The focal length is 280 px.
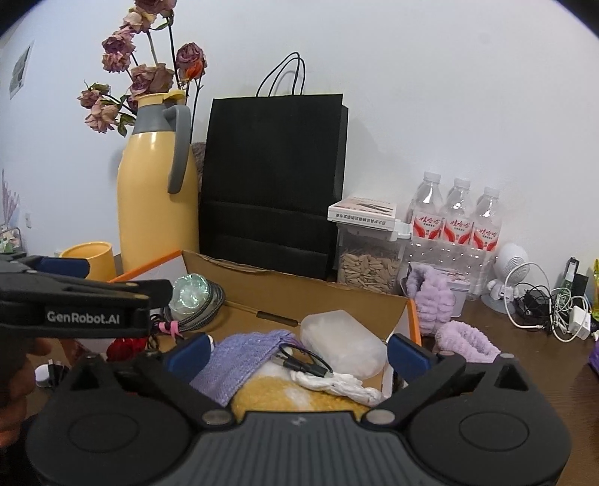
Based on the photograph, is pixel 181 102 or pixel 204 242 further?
pixel 204 242

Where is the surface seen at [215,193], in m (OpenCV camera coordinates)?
(-0.157, -0.141, 0.490)

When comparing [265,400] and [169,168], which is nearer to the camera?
[265,400]

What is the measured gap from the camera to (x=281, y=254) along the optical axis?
1.578 ft

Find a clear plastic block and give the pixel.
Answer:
(343,344)

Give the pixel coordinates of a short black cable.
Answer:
(314, 369)

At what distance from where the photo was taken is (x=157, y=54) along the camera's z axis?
0.51m

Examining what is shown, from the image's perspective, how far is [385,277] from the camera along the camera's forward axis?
42.9 cm

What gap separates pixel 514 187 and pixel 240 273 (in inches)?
21.24

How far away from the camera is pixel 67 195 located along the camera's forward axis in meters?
0.77

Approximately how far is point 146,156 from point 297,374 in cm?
35.1

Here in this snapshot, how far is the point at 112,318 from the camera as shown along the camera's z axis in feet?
0.32

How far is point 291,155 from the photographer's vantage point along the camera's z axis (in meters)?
0.43

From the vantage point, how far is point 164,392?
2.49 inches

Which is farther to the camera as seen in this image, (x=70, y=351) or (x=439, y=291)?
(x=439, y=291)

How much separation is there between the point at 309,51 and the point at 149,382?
609 mm

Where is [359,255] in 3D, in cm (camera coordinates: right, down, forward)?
(9.5, -2.2, 43.6)

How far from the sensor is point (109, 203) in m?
0.71

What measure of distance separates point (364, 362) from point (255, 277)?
179 mm
